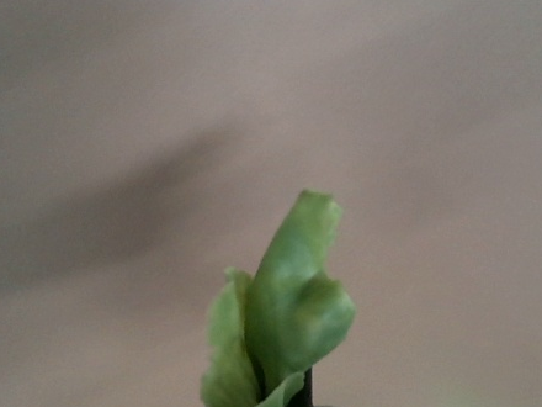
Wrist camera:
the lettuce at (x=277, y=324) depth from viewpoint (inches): 5.3
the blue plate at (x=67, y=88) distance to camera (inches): Blue plate not visible.
